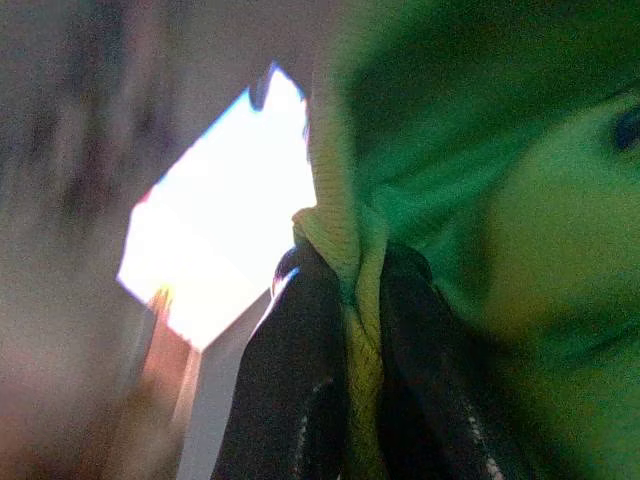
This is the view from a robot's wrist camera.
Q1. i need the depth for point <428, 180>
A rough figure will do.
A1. 94 mm

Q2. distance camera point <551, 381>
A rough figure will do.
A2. 60 mm

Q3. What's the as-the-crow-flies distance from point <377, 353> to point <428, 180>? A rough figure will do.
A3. 45 mm

